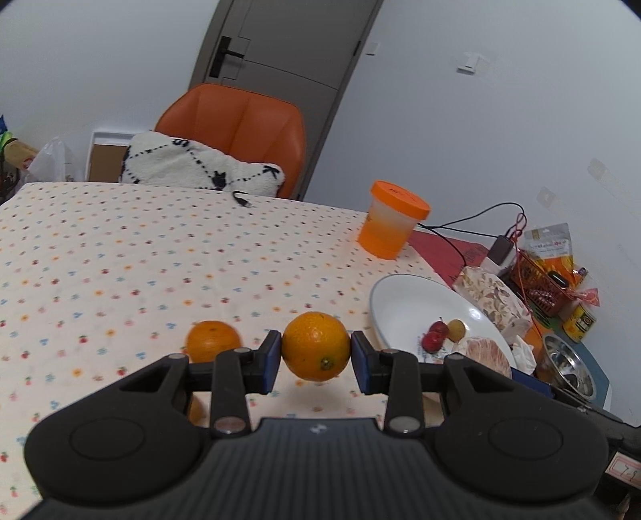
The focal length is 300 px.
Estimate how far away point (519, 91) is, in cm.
71.3
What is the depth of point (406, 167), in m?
1.21
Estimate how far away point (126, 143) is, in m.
1.20
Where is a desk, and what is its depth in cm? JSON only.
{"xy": [120, 248], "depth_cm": 27.6}
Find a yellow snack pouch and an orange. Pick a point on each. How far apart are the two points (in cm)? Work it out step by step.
Yellow snack pouch: pixel (550, 244), depth ≈ 64.1 cm
Orange: pixel (316, 346), depth ≈ 13.7 cm
Offset across the image ≈ 65.5 cm
Depth offset = 64.1 - 13.7 = 50.4 cm
Straight-line distance = √(offset across the image² + depth offset²) = √(65.5² + 50.4²) = 82.6 cm
